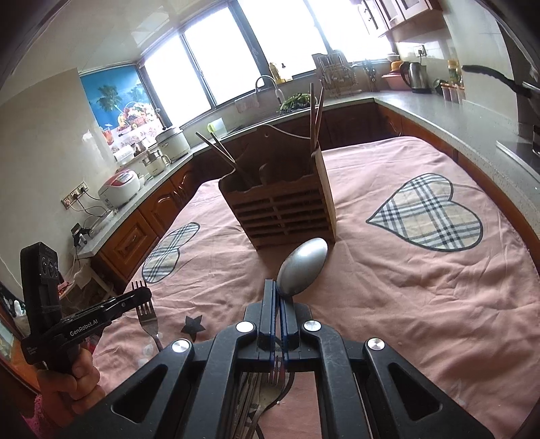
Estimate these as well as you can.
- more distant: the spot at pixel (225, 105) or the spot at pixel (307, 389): The spot at pixel (225, 105).
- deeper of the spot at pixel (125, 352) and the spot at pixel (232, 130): The spot at pixel (232, 130).
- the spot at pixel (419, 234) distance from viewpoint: 248 mm.
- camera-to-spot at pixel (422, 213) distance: 272 mm.
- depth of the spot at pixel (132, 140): 1627 mm.
